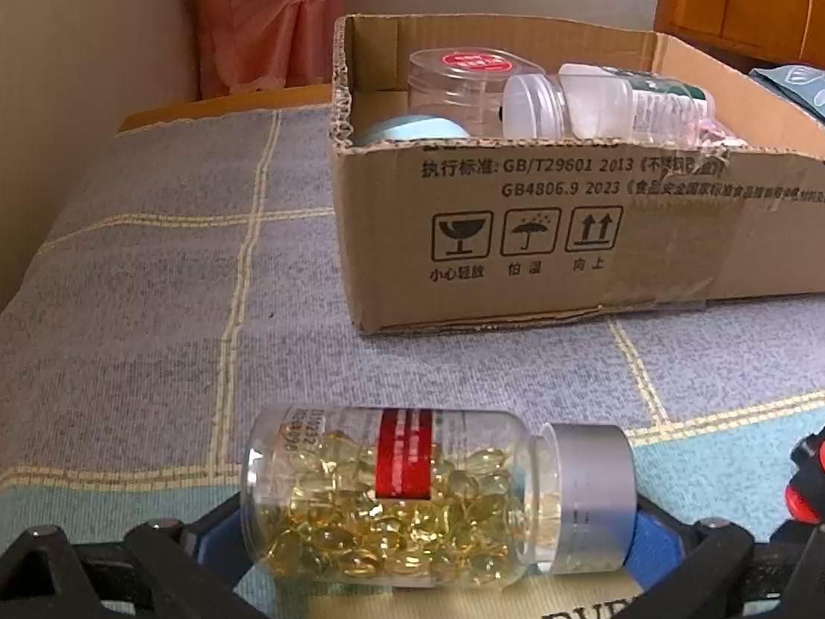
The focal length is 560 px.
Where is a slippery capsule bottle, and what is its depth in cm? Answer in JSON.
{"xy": [402, 503], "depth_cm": 11.5}
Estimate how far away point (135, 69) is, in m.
0.509
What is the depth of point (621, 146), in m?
0.164
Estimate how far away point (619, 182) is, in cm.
17.5
